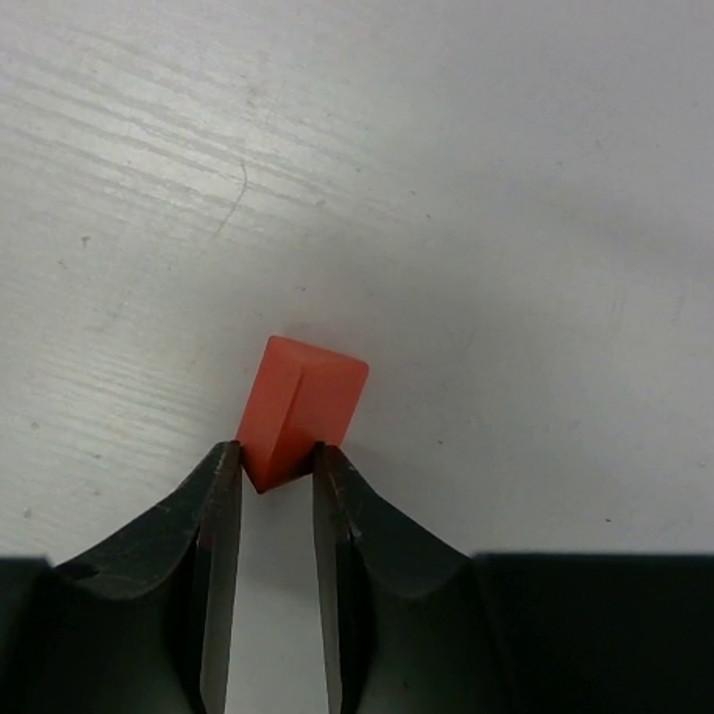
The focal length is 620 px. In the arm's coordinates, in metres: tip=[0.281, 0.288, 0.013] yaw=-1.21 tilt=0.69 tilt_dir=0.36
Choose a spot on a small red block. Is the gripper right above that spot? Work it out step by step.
Small red block: at (307, 386)
Going straight down, the gripper lands at: (275, 458)
Offset right in the picture ≈ 0.007 m
Offset up in the picture ≈ 0.020 m
Picture right, in the arm's axes = (cos(yaw), sin(yaw)) = (cos(-1.21), sin(-1.21)) = (0.353, -0.936)
Picture up, in the arm's axes = (-sin(yaw), cos(yaw)) = (0.936, 0.353)
Move = offset right · picture right + offset up · picture up = 0.007 · (0.353, -0.936) + 0.020 · (0.936, 0.353) = (0.021, 0.001) m
Target = tip + move = (0.281, 0.288) + (0.021, 0.001) = (0.302, 0.289) m
Distance to move = √(0.021² + 0.001²) = 0.021 m
Lined up (within 0.02 m)? 0.021 ≥ 0.02, so no
